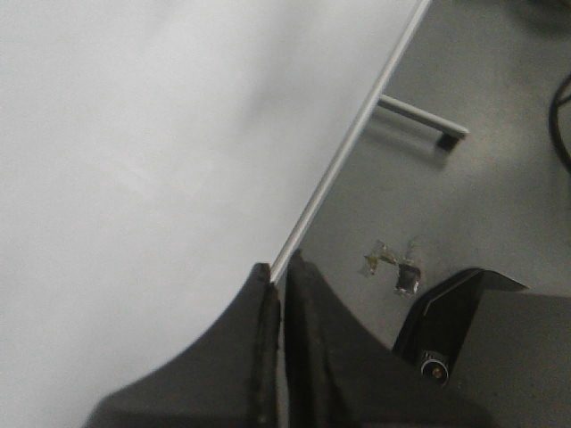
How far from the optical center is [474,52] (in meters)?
1.498

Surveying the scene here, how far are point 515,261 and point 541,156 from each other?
361 mm

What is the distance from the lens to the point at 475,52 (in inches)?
59.00

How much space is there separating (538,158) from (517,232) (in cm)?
26.3

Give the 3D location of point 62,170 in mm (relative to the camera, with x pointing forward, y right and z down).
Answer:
(277, -141, -15)

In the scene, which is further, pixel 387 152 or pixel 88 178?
pixel 387 152

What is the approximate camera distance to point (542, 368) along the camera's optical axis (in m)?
0.644

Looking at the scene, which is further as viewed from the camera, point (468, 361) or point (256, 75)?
point (468, 361)

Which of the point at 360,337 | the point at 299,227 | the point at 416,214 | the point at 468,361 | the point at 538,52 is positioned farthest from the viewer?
the point at 538,52

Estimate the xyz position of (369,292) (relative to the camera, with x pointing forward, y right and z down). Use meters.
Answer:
(1.183, 0.225, 0.264)

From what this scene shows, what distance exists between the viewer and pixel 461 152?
4.432 ft

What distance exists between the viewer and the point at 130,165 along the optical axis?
1.010 feet

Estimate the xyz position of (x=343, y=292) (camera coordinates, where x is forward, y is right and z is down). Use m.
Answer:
(1.182, 0.153, 0.266)

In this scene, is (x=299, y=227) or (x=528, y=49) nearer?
(x=299, y=227)

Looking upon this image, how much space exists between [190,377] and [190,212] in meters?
0.293

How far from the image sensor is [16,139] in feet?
0.841

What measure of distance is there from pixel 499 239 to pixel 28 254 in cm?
123.4

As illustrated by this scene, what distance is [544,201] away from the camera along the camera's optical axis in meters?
1.289

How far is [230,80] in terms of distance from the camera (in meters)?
0.354

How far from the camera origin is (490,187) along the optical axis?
130.4 centimetres

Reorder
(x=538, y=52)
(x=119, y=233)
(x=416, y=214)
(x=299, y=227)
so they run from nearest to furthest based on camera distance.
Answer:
(x=119, y=233) < (x=299, y=227) < (x=416, y=214) < (x=538, y=52)

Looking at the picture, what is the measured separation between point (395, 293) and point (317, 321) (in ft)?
3.782

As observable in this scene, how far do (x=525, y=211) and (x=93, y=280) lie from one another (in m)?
1.275
